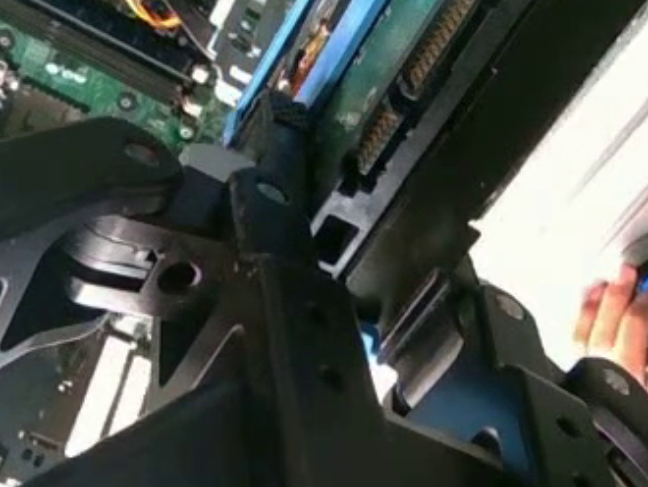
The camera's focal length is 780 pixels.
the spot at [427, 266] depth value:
5.3in
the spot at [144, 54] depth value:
16.2in
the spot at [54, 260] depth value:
4.0in
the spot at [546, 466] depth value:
3.4in
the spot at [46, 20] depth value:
16.4in
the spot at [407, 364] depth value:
5.0in
